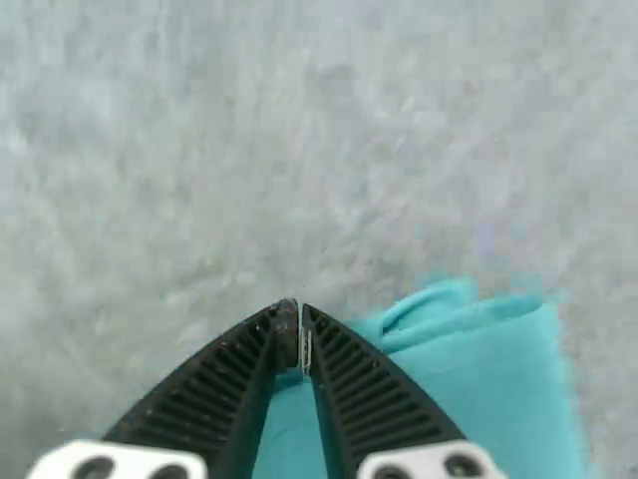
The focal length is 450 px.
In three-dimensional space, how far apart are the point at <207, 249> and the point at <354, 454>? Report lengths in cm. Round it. about 9 cm
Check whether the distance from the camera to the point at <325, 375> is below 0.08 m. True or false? false
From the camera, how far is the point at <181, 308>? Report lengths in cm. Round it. about 14 cm
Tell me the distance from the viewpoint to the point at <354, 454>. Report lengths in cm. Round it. about 8 cm
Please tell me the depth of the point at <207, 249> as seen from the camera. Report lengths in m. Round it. about 0.15 m
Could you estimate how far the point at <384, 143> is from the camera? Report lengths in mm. about 160 mm
